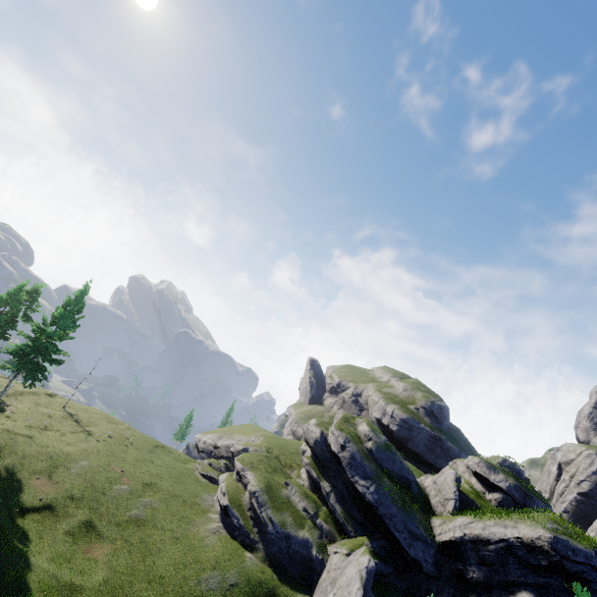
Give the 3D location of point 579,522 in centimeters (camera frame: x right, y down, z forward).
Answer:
(4508, 3618, 4986)

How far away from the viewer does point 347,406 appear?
2623 inches

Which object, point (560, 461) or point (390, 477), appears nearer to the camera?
point (390, 477)

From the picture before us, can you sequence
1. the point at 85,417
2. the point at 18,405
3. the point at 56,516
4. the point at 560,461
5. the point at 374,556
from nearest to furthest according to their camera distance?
the point at 56,516
the point at 374,556
the point at 18,405
the point at 85,417
the point at 560,461

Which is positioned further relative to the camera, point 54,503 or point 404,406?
point 404,406

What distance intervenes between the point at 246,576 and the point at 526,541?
73.1 feet

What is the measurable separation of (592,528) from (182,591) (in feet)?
191

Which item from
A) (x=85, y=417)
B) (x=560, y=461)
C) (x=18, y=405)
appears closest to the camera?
(x=18, y=405)

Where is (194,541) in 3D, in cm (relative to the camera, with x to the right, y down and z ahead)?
(-926, 2196, 2821)

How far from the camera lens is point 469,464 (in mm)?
36521

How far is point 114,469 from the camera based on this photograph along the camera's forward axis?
110ft

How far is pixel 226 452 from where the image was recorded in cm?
5034

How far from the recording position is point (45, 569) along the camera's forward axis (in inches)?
779

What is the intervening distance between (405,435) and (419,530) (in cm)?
2614

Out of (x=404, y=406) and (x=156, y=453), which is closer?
(x=156, y=453)

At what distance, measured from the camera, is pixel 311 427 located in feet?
130

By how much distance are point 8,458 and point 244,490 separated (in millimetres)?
21641

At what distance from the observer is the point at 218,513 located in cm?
3379

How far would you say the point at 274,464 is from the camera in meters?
39.1

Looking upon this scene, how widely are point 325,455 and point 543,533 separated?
2037 cm

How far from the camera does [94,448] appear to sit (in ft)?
118

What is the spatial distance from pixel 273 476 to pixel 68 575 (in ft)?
65.4

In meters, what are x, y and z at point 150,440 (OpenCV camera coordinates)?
(-21.82, 21.27, 46.65)
